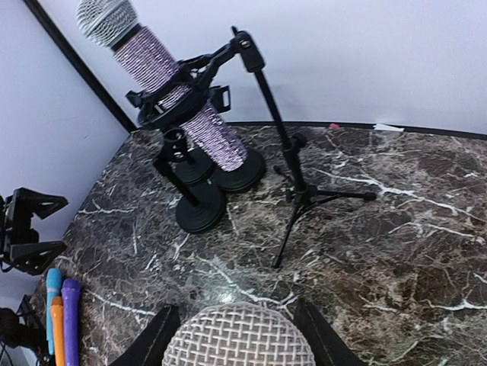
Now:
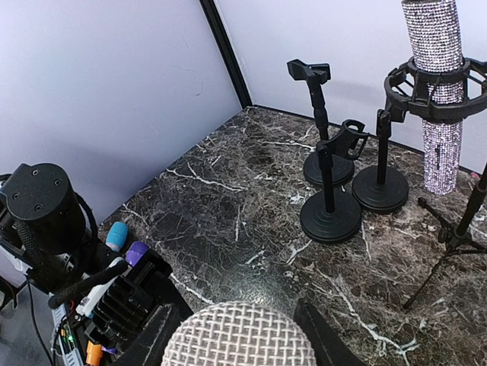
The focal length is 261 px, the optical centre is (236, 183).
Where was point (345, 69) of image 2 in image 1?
hidden
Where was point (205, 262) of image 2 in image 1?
[118, 278]
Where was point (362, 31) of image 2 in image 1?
[188, 40]
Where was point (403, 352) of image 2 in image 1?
[284, 306]
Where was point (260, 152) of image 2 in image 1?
[143, 171]
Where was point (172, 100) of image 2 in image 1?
[64, 150]
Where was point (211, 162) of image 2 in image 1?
[109, 193]
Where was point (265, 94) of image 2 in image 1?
hidden
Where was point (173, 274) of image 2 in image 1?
[99, 296]
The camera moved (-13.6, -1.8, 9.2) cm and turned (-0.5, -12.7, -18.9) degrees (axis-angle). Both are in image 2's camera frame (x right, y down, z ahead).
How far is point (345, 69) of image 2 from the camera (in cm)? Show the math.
Same point in image 1: hidden, so can't triangulate
Depth ≈ 51.7 cm
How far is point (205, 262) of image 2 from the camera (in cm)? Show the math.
Same point in image 1: (118, 278)
Lens distortion: too large to triangulate
Depth ≈ 46.4 cm
